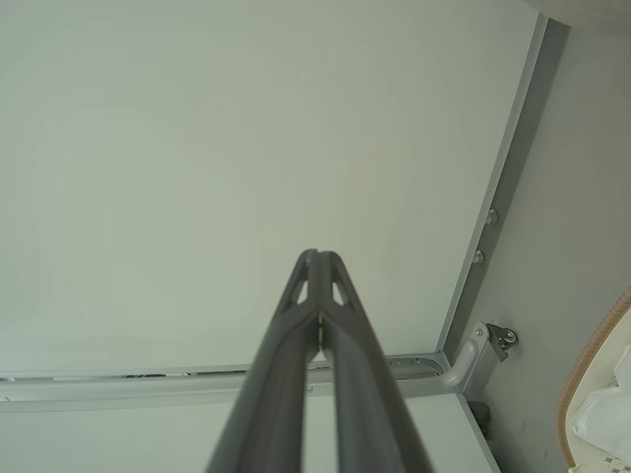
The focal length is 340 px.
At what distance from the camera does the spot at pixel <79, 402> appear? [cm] 71.0 cm
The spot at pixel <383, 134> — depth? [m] 0.619 m
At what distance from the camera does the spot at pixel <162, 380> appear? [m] 0.777 m
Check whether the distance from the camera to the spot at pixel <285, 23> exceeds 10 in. yes
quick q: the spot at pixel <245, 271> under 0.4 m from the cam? no
